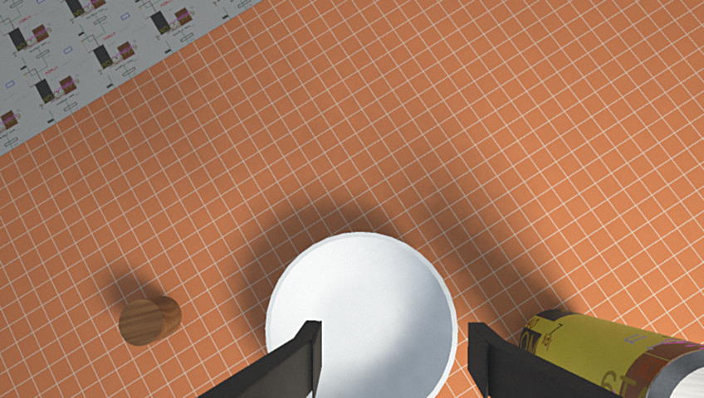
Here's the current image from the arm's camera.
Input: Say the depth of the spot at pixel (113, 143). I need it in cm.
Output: 30.8 centimeters
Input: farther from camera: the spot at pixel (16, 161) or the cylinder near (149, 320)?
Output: the spot at pixel (16, 161)
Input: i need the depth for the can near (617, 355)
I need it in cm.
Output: 17.2 centimeters
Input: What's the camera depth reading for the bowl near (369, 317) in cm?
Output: 27.6 centimeters
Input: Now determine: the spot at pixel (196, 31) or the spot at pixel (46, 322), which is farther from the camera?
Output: the spot at pixel (196, 31)
